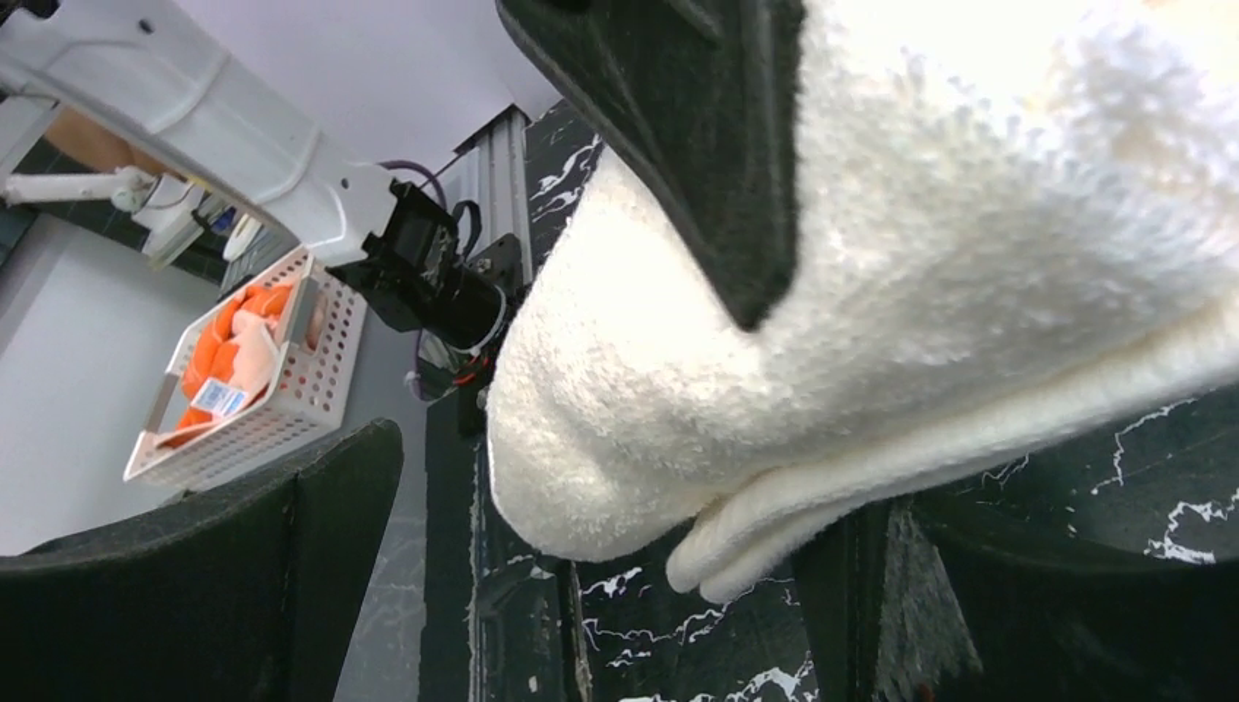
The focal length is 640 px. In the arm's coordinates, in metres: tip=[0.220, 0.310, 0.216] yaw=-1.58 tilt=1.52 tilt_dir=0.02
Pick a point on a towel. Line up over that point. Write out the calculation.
Towel: at (1008, 307)
Where the gripper would land: (846, 611)
Error right in the image: about 0.084 m
Error up in the image: about -0.035 m (as if seen from straight overhead; perspective puts the point's pixel above the landing spot)
Image right, in the arm's axes = (cos(yaw), sin(yaw)) = (cos(-1.58), sin(-1.58)) = (-0.009, -1.000)
Image up, in the arm's axes = (-sin(yaw), cos(yaw)) = (1.000, -0.009)
Move = error right * image right + error up * image up = 0.084 * (-0.009, -1.000) + (-0.035) * (1.000, -0.009) = (-0.036, -0.084) m
New position = tip + move = (0.220, 0.310) + (-0.036, -0.084) = (0.184, 0.226) m
Length of the move = sqrt((-0.036)^2 + (-0.084)^2) = 0.091 m
Lined up before the move (within 0.02 m)? 0.091 >= 0.02, so no
